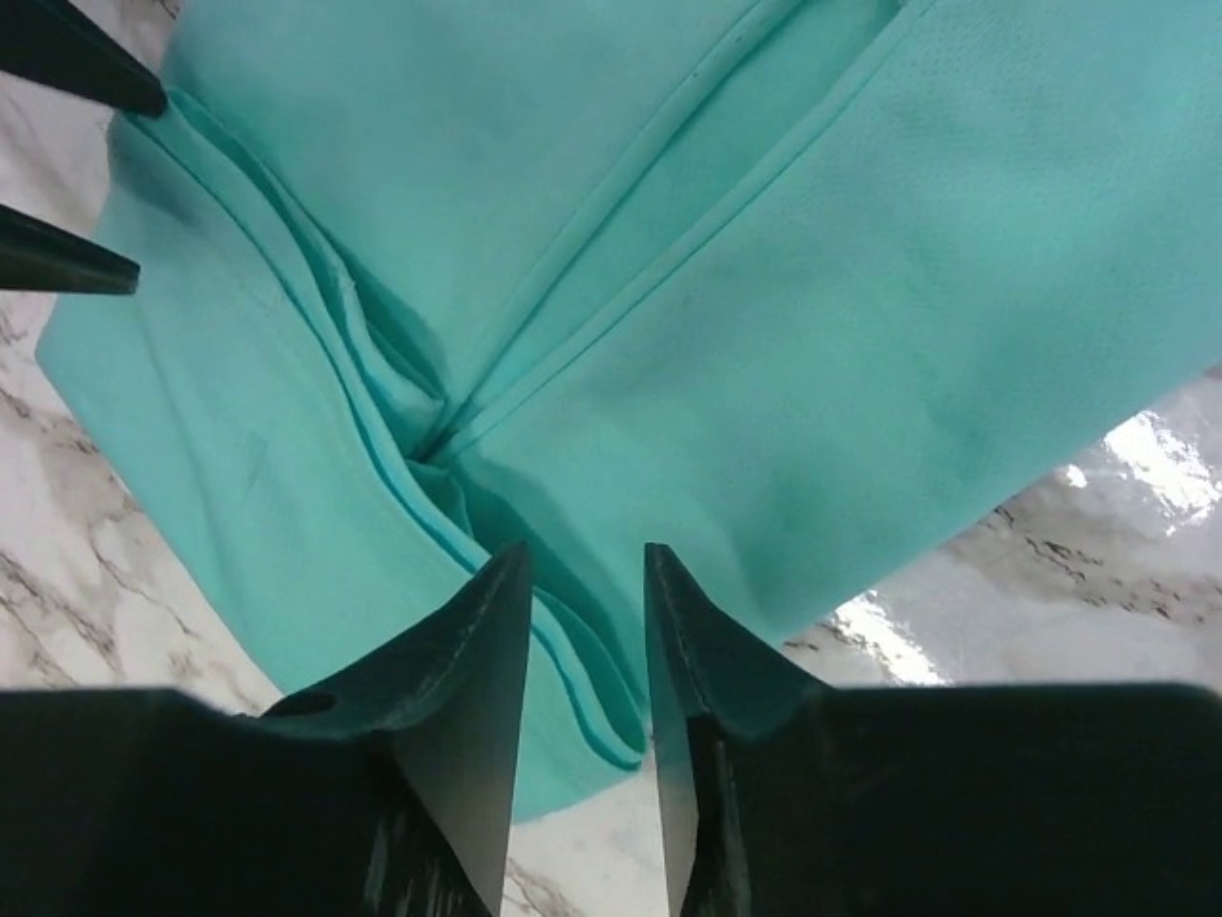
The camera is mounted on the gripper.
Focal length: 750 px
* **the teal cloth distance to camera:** 17cm
